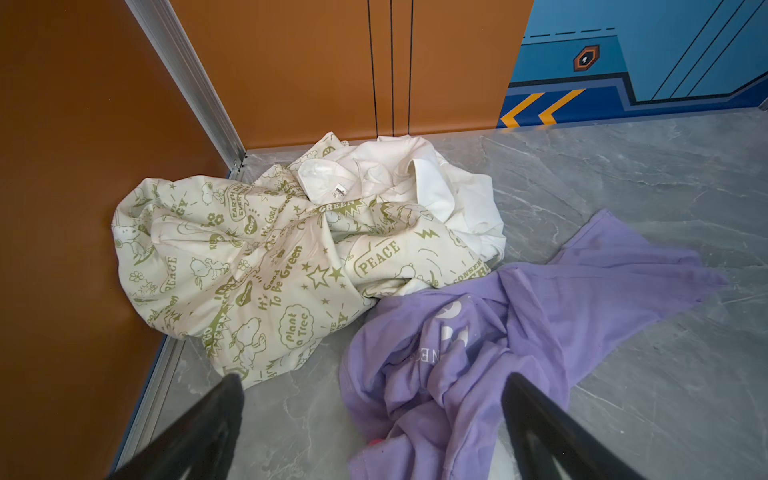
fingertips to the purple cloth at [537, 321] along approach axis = 0.167 meters
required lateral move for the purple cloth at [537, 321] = right
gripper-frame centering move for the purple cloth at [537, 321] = right by 0.185 meters and down by 0.129 meters
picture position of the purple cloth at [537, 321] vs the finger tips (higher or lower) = higher
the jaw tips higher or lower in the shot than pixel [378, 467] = higher
